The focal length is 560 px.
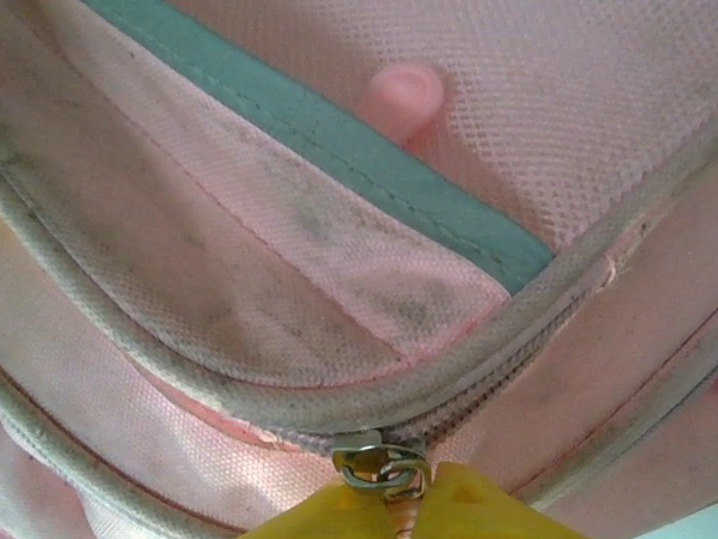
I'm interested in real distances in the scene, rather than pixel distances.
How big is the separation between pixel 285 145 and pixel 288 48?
3.0 centimetres

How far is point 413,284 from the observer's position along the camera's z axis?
0.084 m

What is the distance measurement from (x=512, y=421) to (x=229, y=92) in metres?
0.073

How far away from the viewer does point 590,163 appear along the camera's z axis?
0.091m

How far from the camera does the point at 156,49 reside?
0.102m

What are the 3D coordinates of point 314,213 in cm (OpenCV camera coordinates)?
(-0.7, -0.9, 9.1)

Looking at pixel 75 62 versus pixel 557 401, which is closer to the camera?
pixel 557 401

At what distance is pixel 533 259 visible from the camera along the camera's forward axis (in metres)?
0.082

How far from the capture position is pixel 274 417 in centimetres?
7.9

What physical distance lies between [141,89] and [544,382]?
0.290 feet

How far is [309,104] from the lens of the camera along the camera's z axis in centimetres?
9.3

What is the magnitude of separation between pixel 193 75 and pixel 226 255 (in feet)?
0.106

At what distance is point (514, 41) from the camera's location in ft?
0.347

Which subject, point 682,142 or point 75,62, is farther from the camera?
point 75,62

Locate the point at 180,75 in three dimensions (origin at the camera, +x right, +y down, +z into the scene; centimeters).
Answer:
(-3.1, -3.4, 10.1)

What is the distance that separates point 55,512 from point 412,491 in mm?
93

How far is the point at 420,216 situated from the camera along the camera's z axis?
8.5cm

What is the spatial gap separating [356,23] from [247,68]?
0.028 metres

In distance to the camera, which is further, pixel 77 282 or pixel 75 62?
pixel 75 62

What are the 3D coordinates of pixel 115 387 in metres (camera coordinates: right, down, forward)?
(-0.045, 0.022, 0.103)

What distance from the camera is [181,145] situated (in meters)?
0.103
